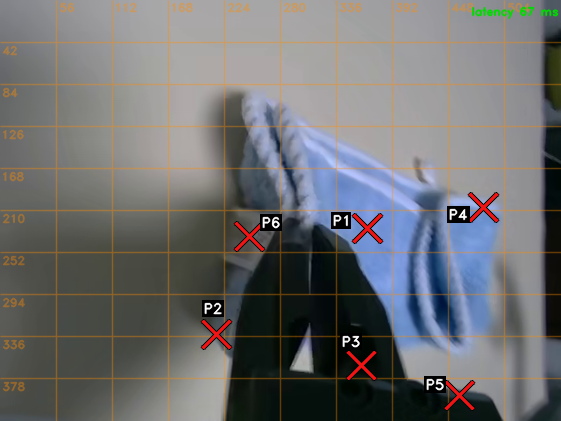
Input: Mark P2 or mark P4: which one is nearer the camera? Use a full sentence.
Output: Of mark P2 and mark P4, the camera is closer to mark P2.
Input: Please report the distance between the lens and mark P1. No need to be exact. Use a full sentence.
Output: Mark P1 is at a depth of 22 centimeters.
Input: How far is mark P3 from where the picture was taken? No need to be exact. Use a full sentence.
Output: Seen from the camera, mark P3 lies at a depth of 8 centimeters.
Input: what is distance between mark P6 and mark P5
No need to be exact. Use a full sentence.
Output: The straight-line distance between mark P6 and mark P5 is 10 centimeters.
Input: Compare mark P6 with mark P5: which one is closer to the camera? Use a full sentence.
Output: From the camera's viewpoint, the closer of mark P6 and mark P5 is mark P5.
